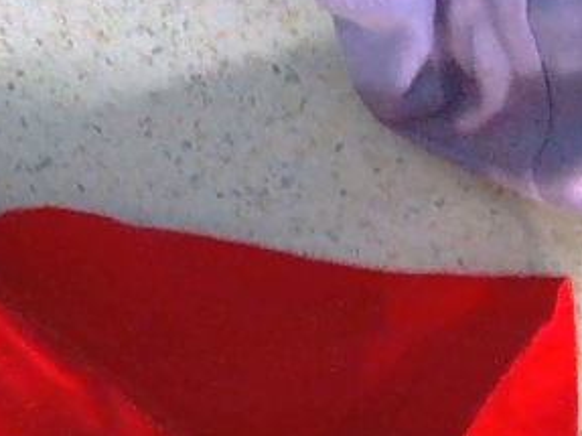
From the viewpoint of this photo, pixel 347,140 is 259 mm away.
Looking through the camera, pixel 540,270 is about 234 mm away.
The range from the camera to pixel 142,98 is 287 mm.
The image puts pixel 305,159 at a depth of 263 mm.
